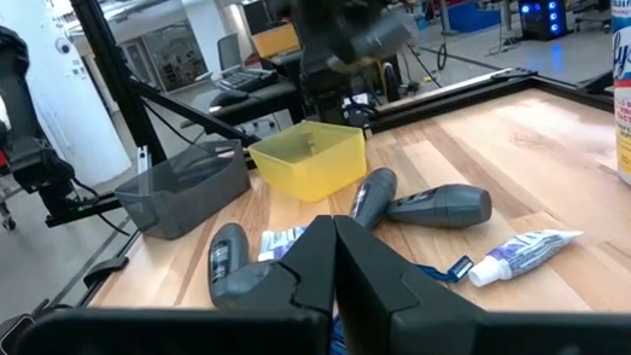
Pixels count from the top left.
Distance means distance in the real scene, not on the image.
Give me the direct distance from the spot at <532, 205> to the spot at <284, 118>. 87.1 centimetres.
Give me the direct distance from the spot at <68, 291> to the spot at <558, 223>. 286.5 centimetres.
Give me the direct distance from the spot at <72, 74> to the spot at <117, 155>. 84.8 centimetres.
The spot at <72, 74> is how far from the camera? 347.5 centimetres.
Is the spot at <68, 291> at a shallower depth than the spot at <149, 300>? No.
Guess how far the spot at <117, 155> is from the lens. 377.6 centimetres.
Of the spot at <284, 118> and the spot at <558, 223>, is the latter farther from the camera? No.
From where this photo was taken, how far away is the spot at <532, 205>? 41.2 centimetres.
